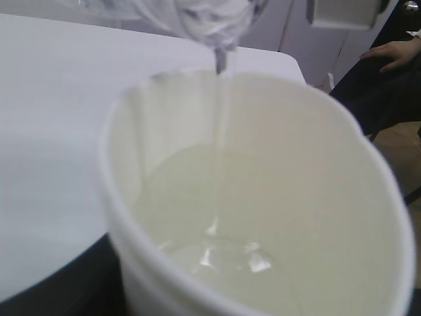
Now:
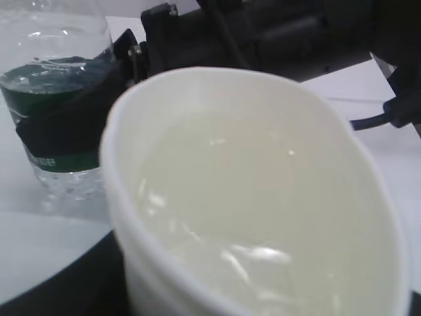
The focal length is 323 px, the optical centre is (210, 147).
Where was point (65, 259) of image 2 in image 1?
out of view
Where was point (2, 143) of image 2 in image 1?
out of view
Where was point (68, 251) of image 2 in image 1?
out of view
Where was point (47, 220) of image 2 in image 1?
out of view
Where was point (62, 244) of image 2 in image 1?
out of view
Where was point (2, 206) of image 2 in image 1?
out of view
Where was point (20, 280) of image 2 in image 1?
out of view
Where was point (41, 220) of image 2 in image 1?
out of view
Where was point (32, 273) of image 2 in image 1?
out of view
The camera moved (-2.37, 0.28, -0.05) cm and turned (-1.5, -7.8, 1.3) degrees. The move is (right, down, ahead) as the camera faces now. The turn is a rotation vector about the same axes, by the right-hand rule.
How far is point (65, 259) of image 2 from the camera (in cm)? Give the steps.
Same point in image 1: out of view, so can't triangulate
Depth: about 20.5 cm
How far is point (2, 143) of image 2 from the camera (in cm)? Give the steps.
Same point in image 1: out of view, so can't triangulate
Depth: about 28.7 cm
